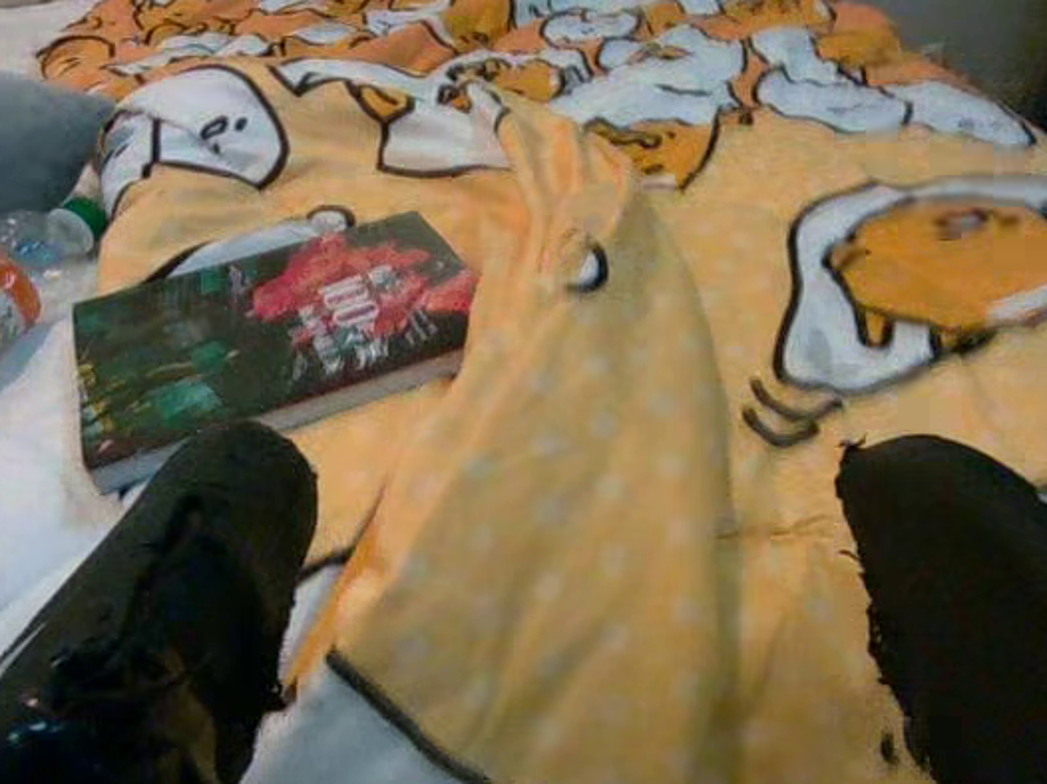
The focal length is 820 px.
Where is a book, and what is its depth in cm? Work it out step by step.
Position in the image: (265, 327)
Edge pixels: (81, 402), (468, 273)
Apparent size = sqrt((468 - 81)^2 + (402 - 273)^2) = 408 px
Actual size: about 19.4 cm
Depth = focal length * actual size / apparent size = 820 * 19.4 / 408 = 39.0 cm
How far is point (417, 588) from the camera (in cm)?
27.0
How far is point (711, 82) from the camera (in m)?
0.67
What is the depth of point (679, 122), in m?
0.62
